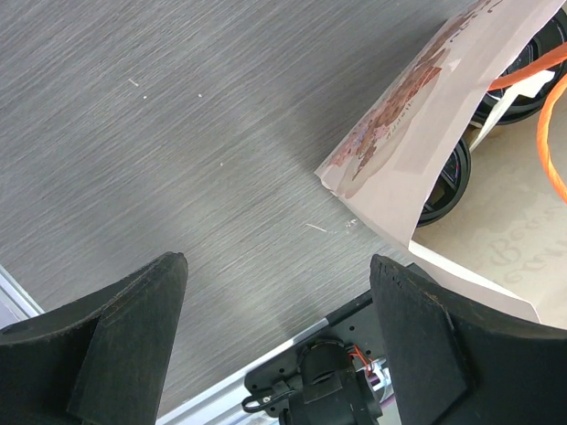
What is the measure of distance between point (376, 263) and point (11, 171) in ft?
1.323

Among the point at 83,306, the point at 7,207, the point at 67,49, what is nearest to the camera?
the point at 83,306

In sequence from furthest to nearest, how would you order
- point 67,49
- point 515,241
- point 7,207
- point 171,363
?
point 171,363 → point 7,207 → point 67,49 → point 515,241

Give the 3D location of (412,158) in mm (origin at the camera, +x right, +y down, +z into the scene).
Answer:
(52, -22, 144)

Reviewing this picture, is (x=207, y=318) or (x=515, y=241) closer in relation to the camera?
(x=515, y=241)

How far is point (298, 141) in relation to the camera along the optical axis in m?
0.383

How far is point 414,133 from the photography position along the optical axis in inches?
5.97

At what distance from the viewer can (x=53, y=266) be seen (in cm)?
39.9

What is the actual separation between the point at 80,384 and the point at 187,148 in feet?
1.083

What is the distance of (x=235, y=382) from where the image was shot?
1.451 feet

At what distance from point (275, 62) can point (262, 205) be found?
148 mm

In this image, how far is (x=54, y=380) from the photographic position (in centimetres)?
6.3

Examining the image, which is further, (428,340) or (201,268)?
(201,268)

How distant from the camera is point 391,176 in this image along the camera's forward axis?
152mm

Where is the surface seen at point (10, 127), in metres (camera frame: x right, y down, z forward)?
(-0.279, -0.087, 0.365)

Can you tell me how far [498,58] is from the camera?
0.124 meters

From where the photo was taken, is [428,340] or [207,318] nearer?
[428,340]

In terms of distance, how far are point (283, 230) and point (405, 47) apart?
0.231m

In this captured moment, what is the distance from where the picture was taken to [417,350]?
0.321ft

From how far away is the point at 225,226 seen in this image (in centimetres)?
39.9

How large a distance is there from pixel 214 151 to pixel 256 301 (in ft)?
0.584

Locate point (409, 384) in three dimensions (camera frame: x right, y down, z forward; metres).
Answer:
(0.037, 0.051, 0.104)

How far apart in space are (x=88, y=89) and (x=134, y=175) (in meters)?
0.096
